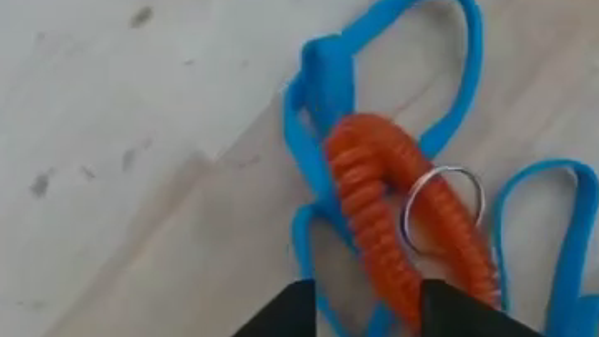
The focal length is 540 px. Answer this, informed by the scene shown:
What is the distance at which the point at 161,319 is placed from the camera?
12.4 cm

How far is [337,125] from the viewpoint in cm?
12.7

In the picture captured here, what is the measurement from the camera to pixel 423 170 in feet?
0.408

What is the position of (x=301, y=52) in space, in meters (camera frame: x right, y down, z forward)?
(0.001, -0.029, 0.135)

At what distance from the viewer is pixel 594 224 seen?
0.140 meters

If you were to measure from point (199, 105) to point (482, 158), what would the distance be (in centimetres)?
7.3

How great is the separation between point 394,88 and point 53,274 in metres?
0.093

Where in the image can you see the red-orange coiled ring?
(402, 223)

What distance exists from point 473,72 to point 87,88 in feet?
0.312

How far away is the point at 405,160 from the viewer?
12.4cm

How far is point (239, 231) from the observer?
5.07 inches

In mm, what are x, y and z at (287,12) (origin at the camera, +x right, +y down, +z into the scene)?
(-3, -39, 137)

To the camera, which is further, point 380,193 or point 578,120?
point 578,120

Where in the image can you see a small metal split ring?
(443, 210)

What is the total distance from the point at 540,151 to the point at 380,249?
2.17 inches

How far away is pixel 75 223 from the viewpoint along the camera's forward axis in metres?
0.125

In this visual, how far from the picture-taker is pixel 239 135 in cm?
13.2
